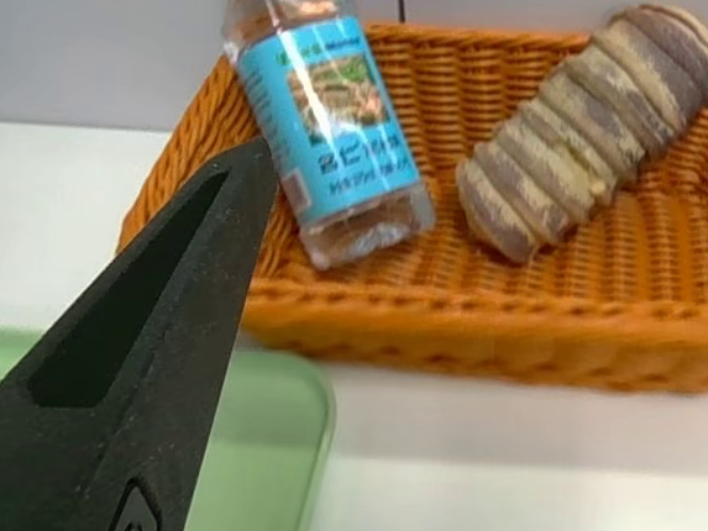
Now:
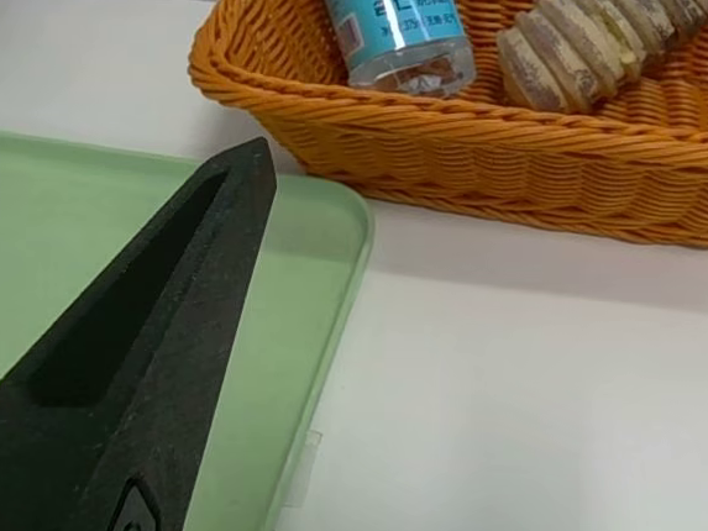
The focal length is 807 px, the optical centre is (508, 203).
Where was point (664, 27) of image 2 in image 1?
[633, 151]
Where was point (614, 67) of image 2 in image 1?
[583, 198]
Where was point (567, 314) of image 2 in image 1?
[551, 487]
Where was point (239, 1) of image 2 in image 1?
[171, 173]
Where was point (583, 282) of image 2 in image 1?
[566, 444]
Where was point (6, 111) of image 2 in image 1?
out of view
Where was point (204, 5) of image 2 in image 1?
[149, 135]
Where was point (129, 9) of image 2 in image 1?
[68, 146]
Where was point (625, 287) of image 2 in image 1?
[612, 447]
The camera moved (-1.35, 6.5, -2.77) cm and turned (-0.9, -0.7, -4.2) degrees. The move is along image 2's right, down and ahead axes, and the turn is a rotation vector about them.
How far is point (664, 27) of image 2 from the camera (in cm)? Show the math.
Same point in image 1: (633, 151)
Lens distortion: small
Without the rotation = (633, 151) rotated by (0.9, 0.7, 4.2) degrees = (647, 148)
Shift in y = 148 - 27 = 121 px
Pixels from centre = 148 - 203 = -55 px
Depth = (focal length · move down - pixels from centre · move ahead) / shift = (807 · 6.5 - (-55) · (-2.77)) / 121 = (5245.5 - 152.35) / 121 = 5093.15 / 121 = 42.1 cm
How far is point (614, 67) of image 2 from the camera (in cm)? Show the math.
Same point in image 1: (583, 198)
Lens distortion: small
Without the rotation = (583, 198) rotated by (0.9, 0.7, 4.2) degrees = (594, 191)
Shift in y = 191 - 67 = 124 px
Pixels from centre = 191 - 203 = -12 px
Depth = (focal length · move down - pixels from centre · move ahead) / shift = (807 · 6.5 - (-12) · (-2.77)) / 124 = (5245.5 - 33.24) / 124 = 5212.26 / 124 = 42.0 cm
